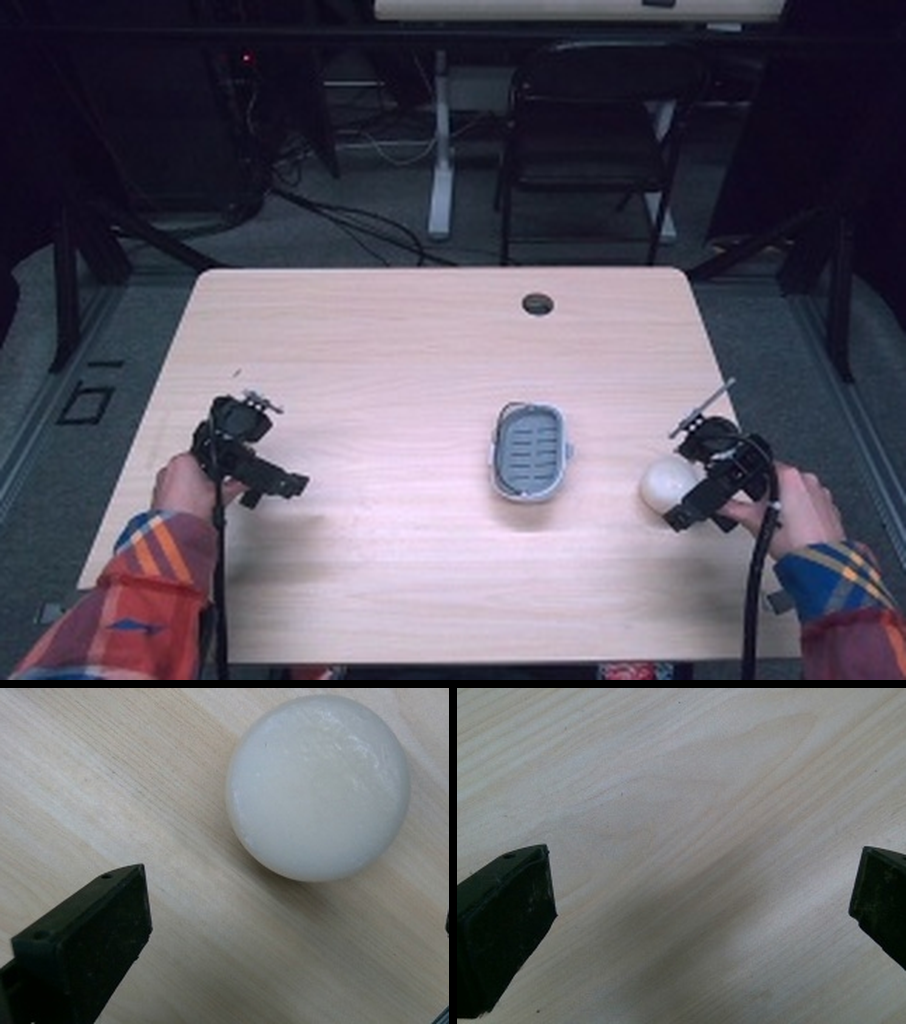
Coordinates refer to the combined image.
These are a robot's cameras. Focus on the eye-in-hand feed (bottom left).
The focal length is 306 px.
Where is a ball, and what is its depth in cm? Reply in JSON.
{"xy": [317, 786], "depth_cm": 10.4}
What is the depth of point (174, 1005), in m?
0.16
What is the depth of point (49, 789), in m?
0.14
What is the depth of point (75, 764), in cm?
13.9
